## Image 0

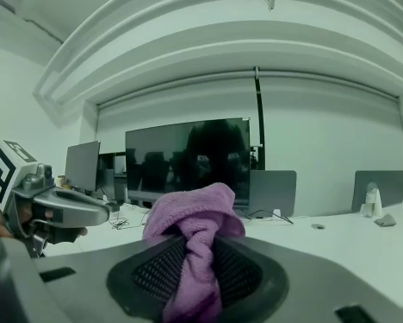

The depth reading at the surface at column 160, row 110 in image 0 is 106 cm.
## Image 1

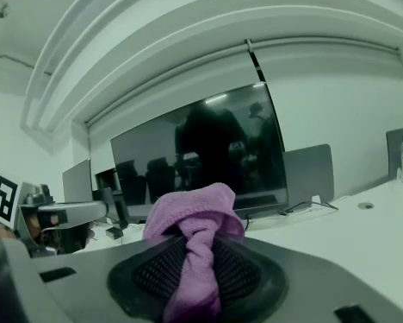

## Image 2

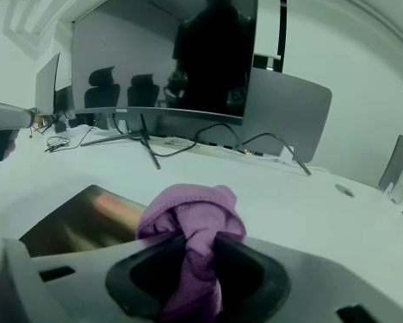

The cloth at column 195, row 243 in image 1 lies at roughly 9 cm from the camera.
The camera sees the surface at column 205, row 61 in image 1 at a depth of 78 cm.
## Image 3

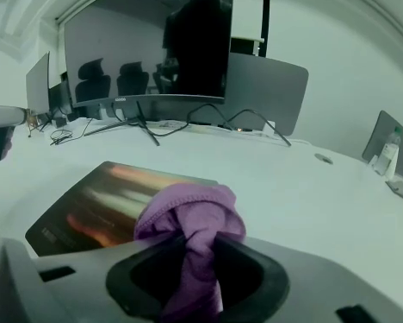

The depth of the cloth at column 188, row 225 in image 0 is 10 cm.
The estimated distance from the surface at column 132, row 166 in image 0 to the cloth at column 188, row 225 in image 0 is 63 cm.
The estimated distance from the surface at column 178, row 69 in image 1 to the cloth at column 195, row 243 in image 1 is 103 cm.
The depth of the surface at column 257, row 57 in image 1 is 69 cm.
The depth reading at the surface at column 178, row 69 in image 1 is 81 cm.
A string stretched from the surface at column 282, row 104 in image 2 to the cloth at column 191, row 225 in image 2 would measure 37 cm.
